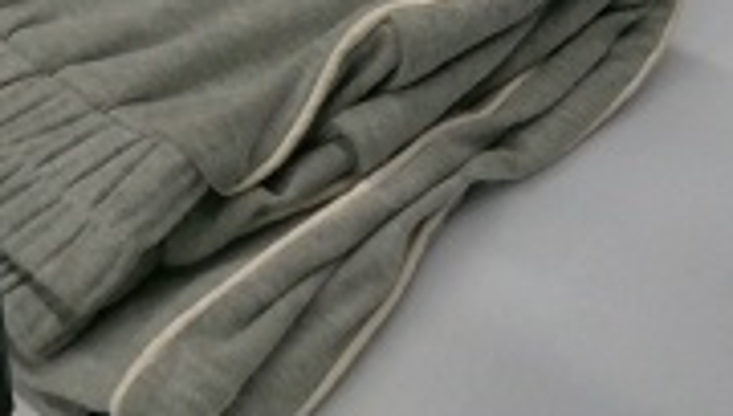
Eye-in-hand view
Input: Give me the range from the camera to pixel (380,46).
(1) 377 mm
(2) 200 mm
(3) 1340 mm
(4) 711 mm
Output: 2
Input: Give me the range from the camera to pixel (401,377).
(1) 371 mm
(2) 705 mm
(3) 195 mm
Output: 3
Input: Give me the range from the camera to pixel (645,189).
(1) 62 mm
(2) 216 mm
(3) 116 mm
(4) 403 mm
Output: 2
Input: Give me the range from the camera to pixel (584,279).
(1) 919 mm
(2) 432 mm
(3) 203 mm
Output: 3
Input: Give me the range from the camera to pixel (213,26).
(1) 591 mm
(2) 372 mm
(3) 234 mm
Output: 3
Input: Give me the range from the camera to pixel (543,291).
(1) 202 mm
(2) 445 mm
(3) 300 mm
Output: 1
